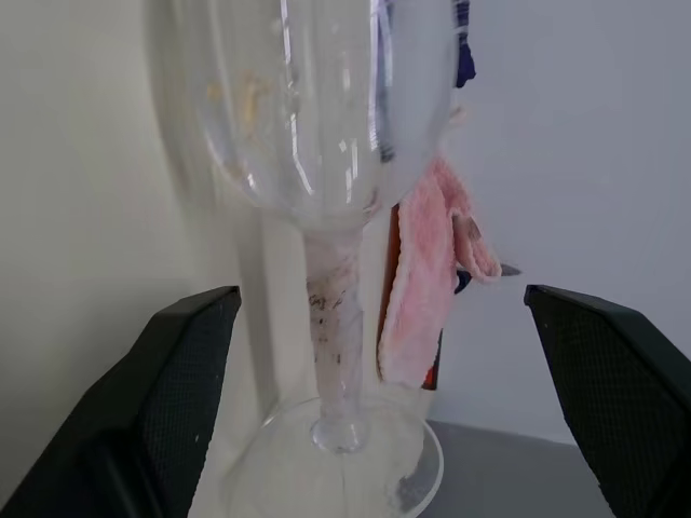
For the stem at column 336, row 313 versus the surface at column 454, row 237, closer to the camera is the stem at column 336, row 313.
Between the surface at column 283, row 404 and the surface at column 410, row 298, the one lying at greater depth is the surface at column 410, row 298.
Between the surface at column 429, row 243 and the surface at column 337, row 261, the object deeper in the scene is the surface at column 429, row 243.
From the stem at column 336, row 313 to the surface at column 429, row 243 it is 28.2 centimetres.
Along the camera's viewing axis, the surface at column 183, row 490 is 6.9 centimetres out.
